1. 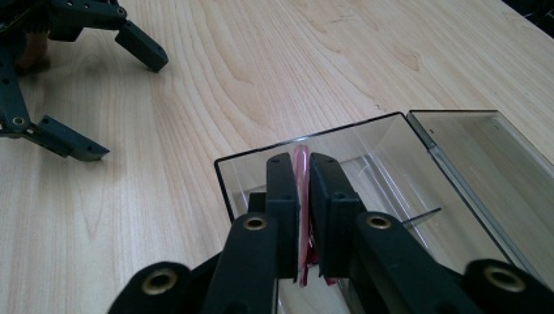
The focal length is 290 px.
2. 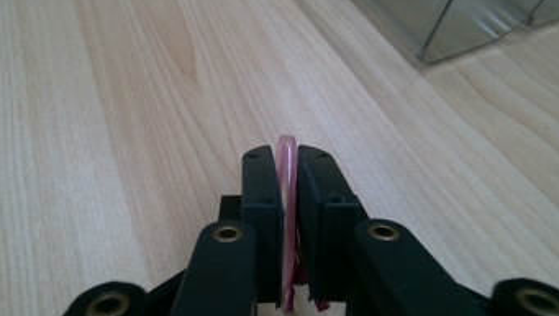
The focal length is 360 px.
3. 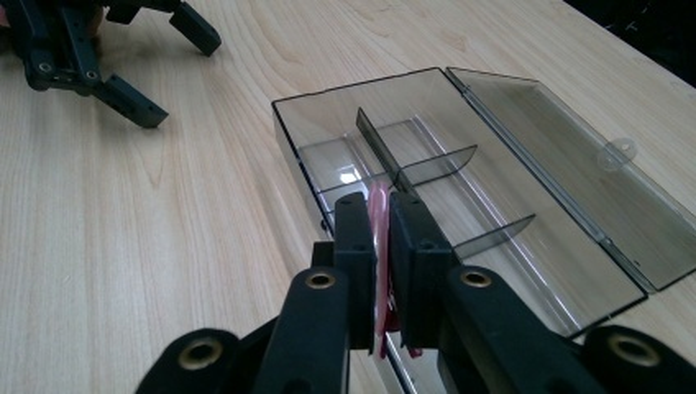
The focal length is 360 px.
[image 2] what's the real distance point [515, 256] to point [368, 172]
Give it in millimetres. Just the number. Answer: 53
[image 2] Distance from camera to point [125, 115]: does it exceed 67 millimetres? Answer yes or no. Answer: Yes
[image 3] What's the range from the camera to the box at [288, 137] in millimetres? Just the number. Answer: 200
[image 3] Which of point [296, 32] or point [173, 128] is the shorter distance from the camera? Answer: point [173, 128]
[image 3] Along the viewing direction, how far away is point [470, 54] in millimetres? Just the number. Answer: 345
